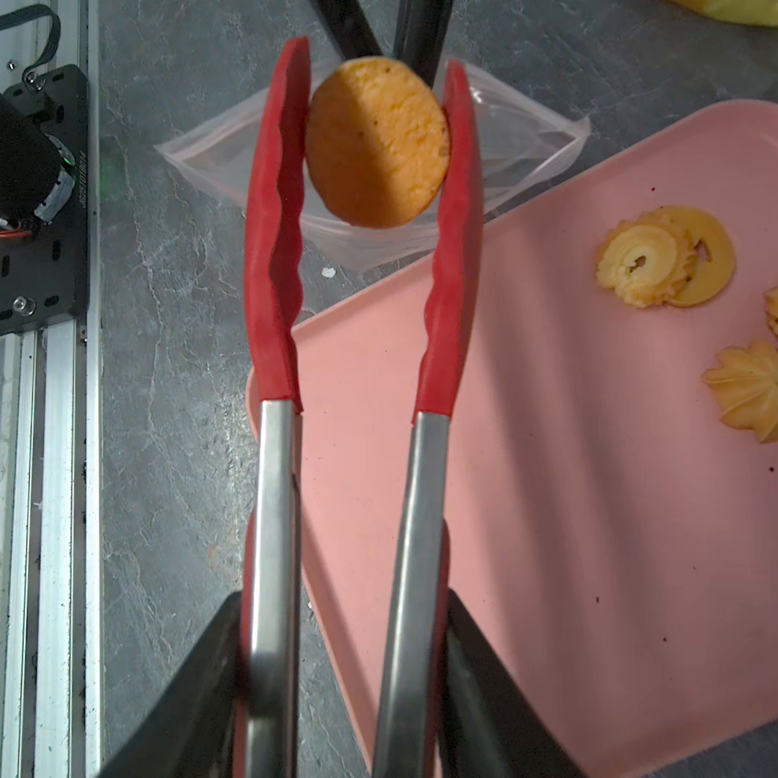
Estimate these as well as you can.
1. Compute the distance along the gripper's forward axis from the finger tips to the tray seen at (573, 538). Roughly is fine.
8cm
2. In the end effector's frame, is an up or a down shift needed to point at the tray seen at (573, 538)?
Down
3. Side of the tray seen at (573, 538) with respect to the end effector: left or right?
Right
